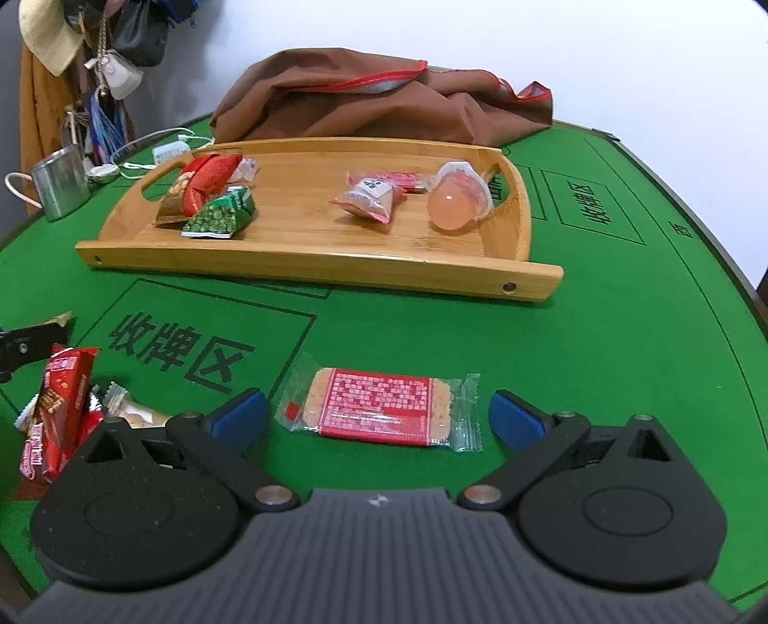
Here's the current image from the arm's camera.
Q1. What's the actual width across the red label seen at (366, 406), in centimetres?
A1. It's about 4.6 centimetres across.

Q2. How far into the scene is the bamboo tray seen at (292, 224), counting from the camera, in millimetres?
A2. It's about 265 millimetres away.

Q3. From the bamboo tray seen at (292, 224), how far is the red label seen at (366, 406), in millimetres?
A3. That's roughly 167 millimetres.

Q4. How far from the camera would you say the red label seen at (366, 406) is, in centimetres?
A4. The red label seen at (366, 406) sits about 15.0 centimetres away.

